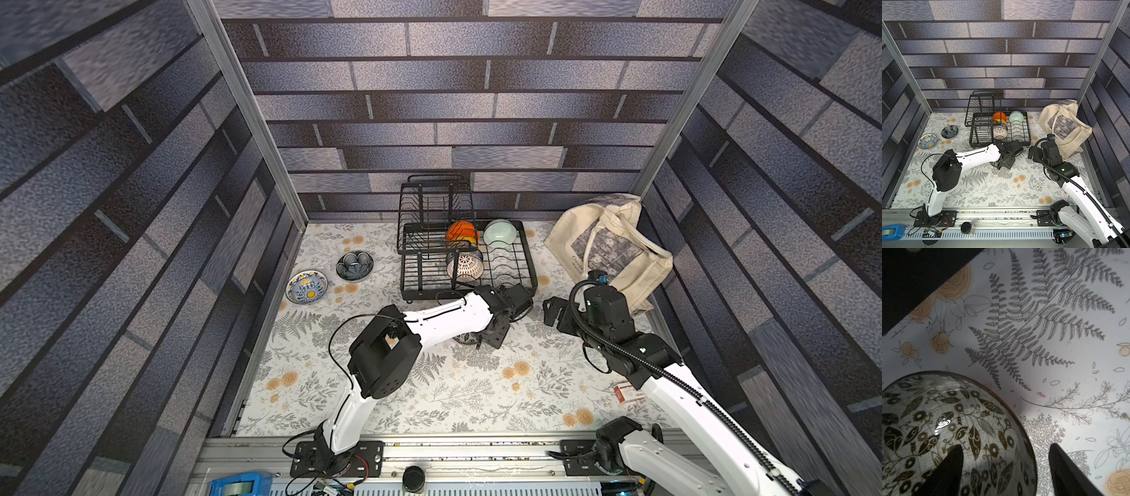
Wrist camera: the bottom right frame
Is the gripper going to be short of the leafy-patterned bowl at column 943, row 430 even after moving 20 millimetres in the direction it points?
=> Yes.
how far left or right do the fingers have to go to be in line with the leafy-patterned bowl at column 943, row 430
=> Left 58 millimetres.
